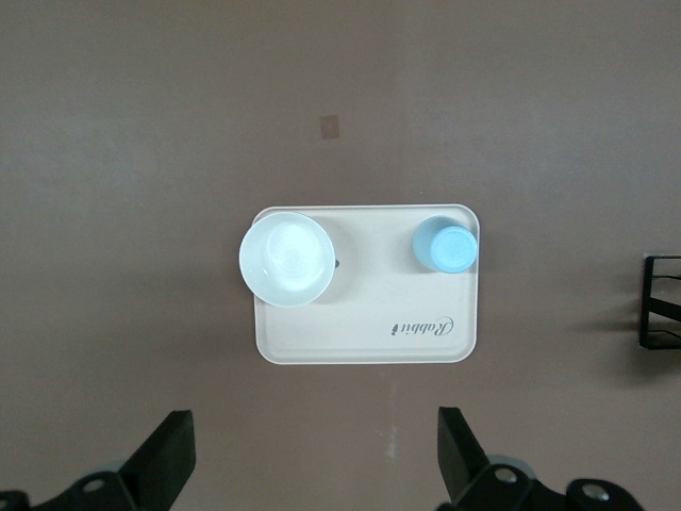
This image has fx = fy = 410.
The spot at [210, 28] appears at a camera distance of 529 mm.
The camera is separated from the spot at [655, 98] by 533 mm.
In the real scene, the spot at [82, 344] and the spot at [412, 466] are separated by 512 mm, point to point.
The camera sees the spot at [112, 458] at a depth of 611 mm.
